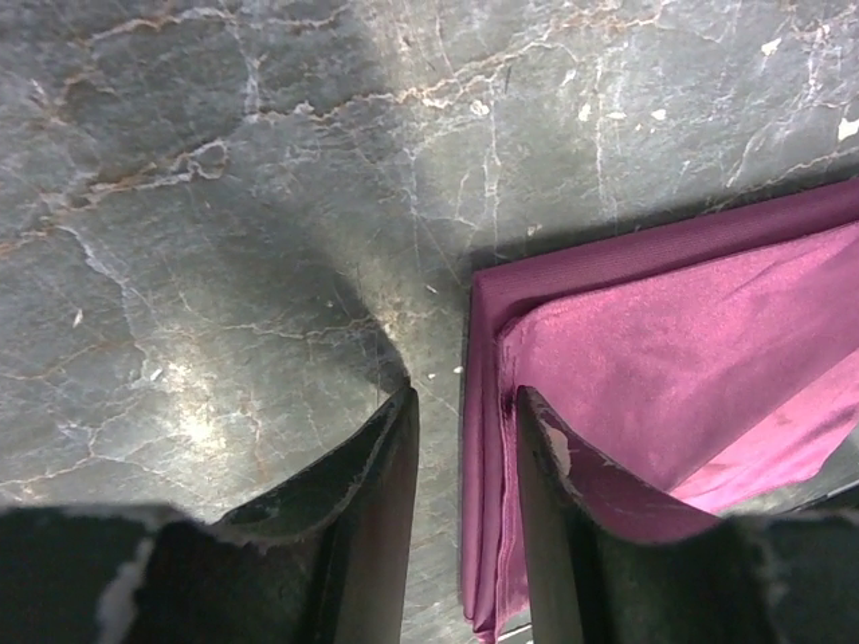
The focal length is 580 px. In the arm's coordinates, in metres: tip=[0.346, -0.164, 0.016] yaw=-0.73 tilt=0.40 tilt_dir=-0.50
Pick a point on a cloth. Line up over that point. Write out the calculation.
Cloth: at (710, 334)
Where the gripper would land: (453, 375)
Offset right in the image ≈ 0.083 m
Offset up in the image ≈ -0.012 m (measured in the arm's xy plane; from this camera angle, the point appears above the landing spot)
Image right, in the arm's axes = (cos(yaw), sin(yaw)) = (cos(-0.73), sin(-0.73)) = (0.745, -0.667)
Image up, in the arm's axes = (-sin(yaw), cos(yaw)) = (0.667, 0.745)
Move = offset right · image right + offset up · image up = 0.083 · (0.745, -0.667) + (-0.012) · (0.667, 0.745) = (0.054, -0.064) m
Target = tip + move = (0.346, -0.164) + (0.054, -0.064) = (0.400, -0.228) m
Length of the move = √(0.054² + (-0.064)²) = 0.084 m
Lined up to begin with (within 0.02 m)? 0.084 ≥ 0.02, so no
